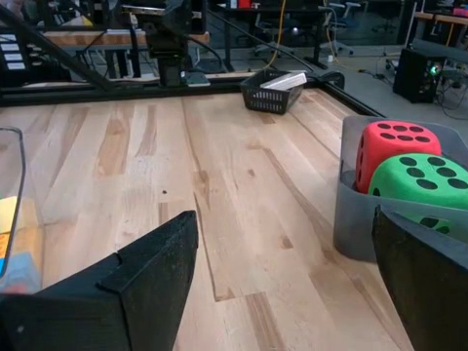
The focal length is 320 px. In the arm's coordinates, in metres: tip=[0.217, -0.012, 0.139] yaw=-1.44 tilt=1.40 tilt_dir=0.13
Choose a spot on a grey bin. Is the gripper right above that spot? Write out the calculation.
Grey bin: pixel (355, 229)
Where the gripper would land: below the picture
Offset right in the picture ≈ 0.075 m
Offset up in the picture ≈ 0.144 m
Picture right, in the arm's axes = (cos(yaw), sin(yaw)) = (cos(-1.44), sin(-1.44)) = (0.130, -0.991)
Picture up, in the arm's axes = (-sin(yaw), cos(yaw)) = (0.991, 0.130)
Move = offset right * picture right + offset up * picture up = 0.075 * (0.130, -0.991) + 0.144 * (0.991, 0.130) = (0.152, -0.056) m
Target = tip + move = (0.217, -0.012) + (0.152, -0.056) = (0.369, -0.068) m
Length of the move = sqrt(0.152^2 + (-0.056)^2) = 0.162 m
Lined up (within 0.02 m)? 0.162 >= 0.02, so no
